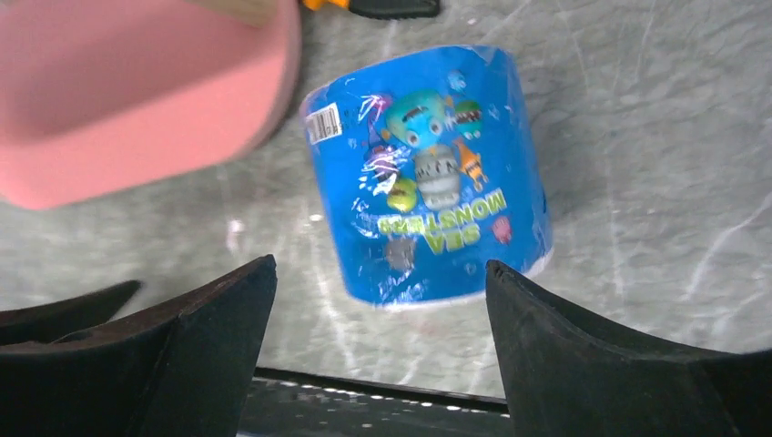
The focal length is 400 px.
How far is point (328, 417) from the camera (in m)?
0.33
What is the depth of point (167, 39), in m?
0.28
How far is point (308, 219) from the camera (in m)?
0.30
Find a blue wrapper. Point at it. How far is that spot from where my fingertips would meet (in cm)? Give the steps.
Where the fingertips would meet: at (377, 266), depth: about 14.9 cm
Blue wrapper: at (416, 123), depth: about 15.3 cm
Forward = object depth - fingertip depth = 15.3 - 14.9 = 0.4 cm
Right of the fingertips: about 1.5 cm
Down from the fingertips: about -5.5 cm
Distance = sqrt(forward^2 + right^2 + down^2) = sqrt(0.4^2 + 1.5^2 + (-5.5)^2) = 5.7 cm
